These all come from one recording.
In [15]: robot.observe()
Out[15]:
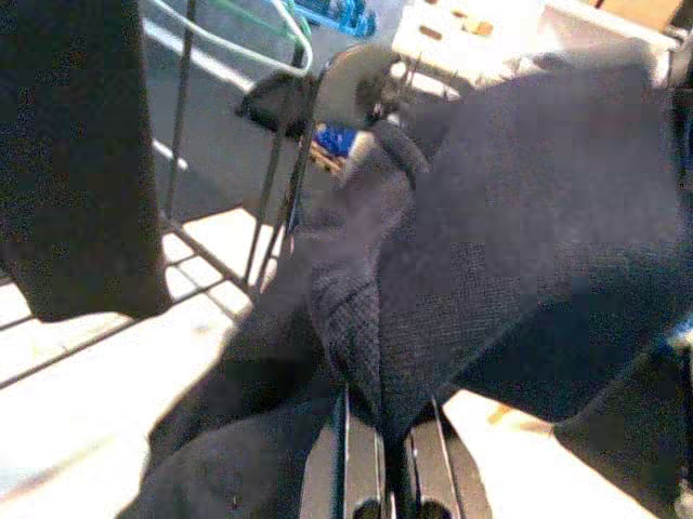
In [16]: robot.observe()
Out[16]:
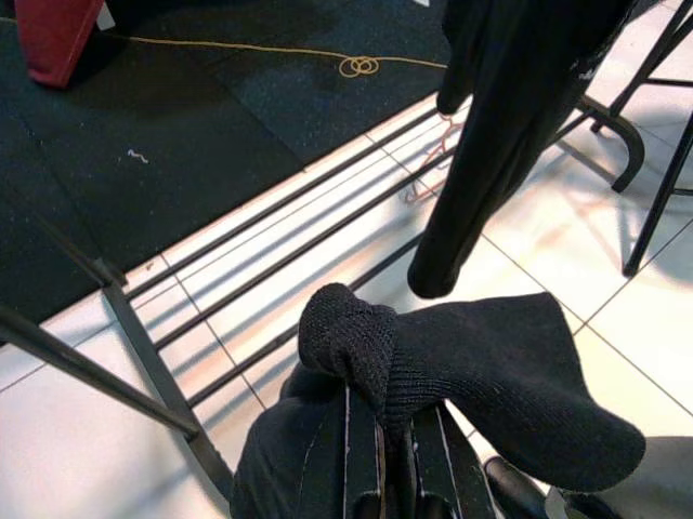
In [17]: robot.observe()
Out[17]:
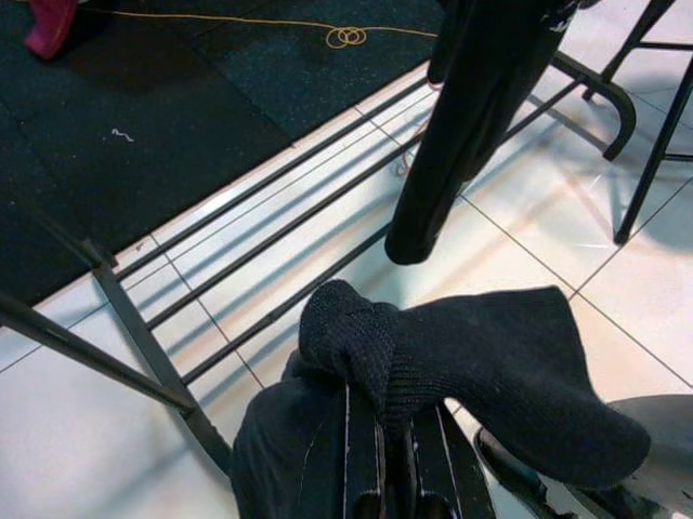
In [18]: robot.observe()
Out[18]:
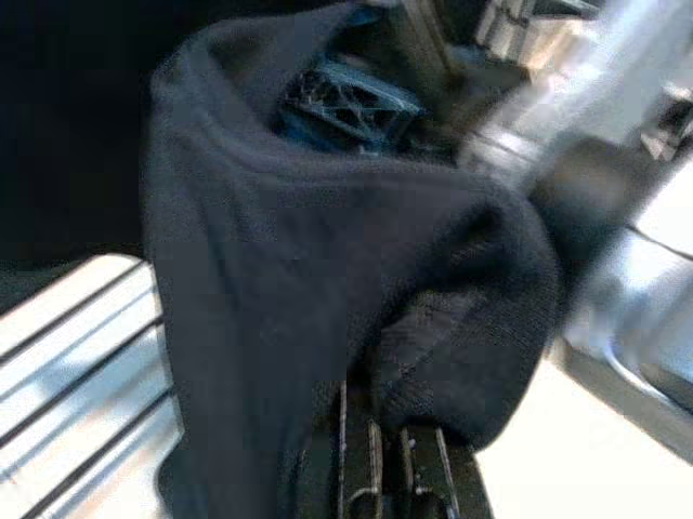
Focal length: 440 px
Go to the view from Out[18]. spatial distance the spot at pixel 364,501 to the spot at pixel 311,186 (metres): 0.06
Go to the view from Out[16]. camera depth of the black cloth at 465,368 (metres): 0.09
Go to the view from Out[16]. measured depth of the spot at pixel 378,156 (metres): 1.06
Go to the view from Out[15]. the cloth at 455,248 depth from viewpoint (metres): 0.09
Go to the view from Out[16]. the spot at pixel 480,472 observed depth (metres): 0.07
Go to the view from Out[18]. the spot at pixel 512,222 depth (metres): 0.07
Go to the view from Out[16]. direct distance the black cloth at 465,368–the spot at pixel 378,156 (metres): 1.01
